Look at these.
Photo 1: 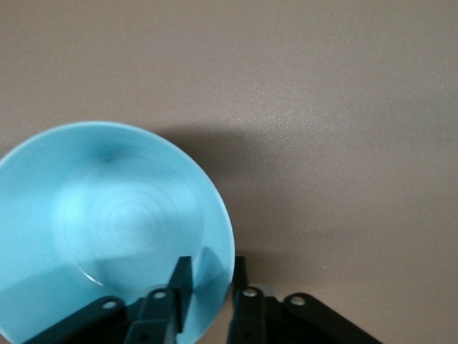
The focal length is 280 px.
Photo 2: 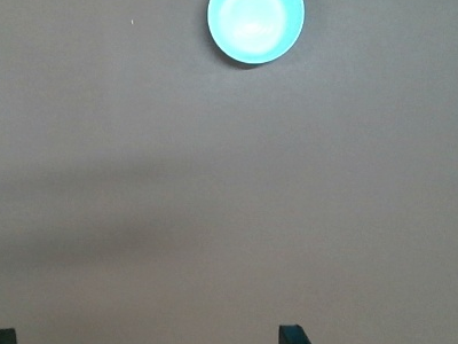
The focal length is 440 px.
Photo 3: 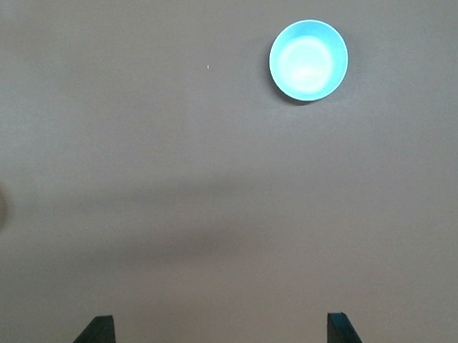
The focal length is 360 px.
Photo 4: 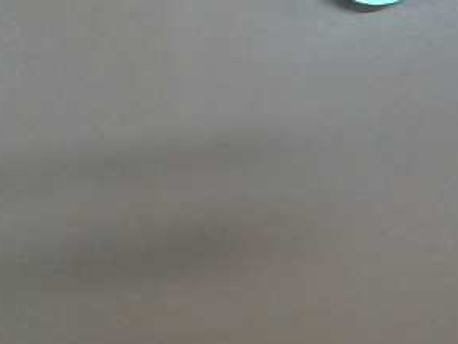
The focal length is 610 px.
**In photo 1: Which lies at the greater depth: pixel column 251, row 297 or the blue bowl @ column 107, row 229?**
The blue bowl @ column 107, row 229

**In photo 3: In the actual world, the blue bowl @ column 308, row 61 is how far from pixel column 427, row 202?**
31.5 cm

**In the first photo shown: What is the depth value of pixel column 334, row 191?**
17.0 cm

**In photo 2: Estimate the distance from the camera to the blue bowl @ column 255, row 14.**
59.4 cm

